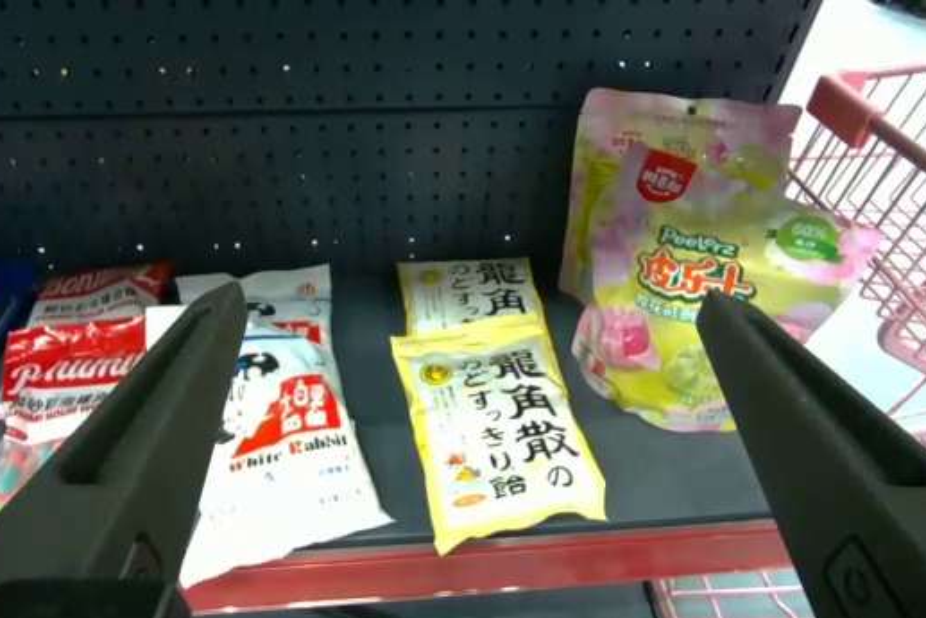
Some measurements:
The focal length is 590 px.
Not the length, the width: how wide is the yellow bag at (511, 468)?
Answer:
Around 4.1 inches.
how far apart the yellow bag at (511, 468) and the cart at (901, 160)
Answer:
Around 11.7 inches.
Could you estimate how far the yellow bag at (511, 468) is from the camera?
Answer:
Around 14.3 inches.
